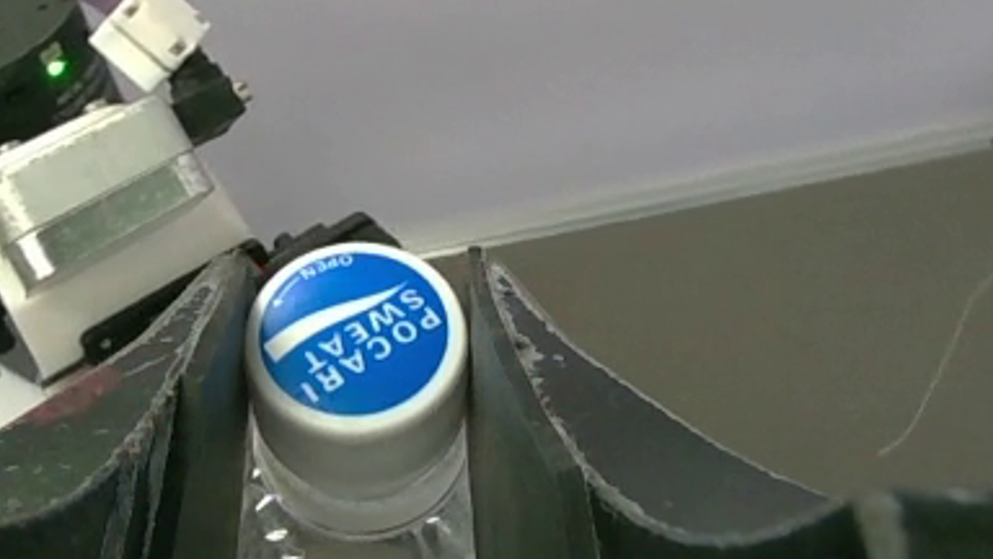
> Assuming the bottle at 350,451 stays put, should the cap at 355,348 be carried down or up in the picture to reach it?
down
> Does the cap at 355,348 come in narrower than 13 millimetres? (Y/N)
N
